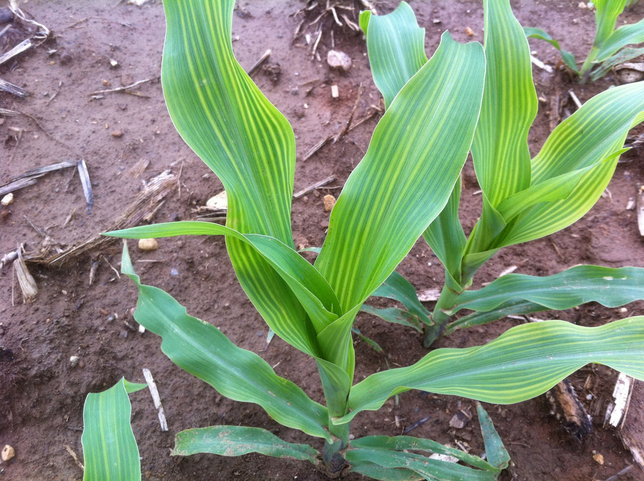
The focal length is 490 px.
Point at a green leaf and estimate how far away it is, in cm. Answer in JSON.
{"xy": [403, 172], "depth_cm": 22.3}
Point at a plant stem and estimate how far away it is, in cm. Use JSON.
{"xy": [440, 313], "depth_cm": 31.9}
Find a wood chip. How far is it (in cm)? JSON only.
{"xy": [155, 398], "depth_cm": 32.5}
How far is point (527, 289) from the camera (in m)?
0.30
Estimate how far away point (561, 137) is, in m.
0.27
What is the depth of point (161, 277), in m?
0.37
